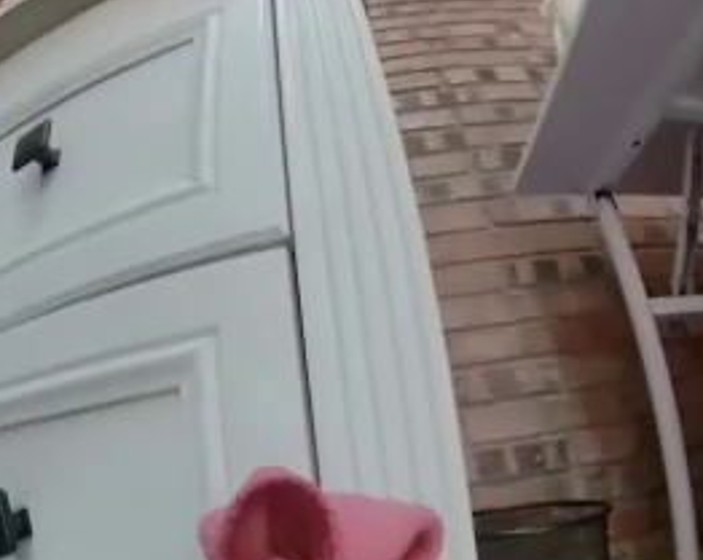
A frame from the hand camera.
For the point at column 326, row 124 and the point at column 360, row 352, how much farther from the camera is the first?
5.1 centimetres
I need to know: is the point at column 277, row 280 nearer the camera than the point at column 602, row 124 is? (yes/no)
Yes
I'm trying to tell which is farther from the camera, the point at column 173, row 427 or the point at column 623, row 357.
The point at column 623, row 357
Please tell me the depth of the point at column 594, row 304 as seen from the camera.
64.2 centimetres
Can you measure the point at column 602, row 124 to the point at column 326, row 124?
47.2 centimetres
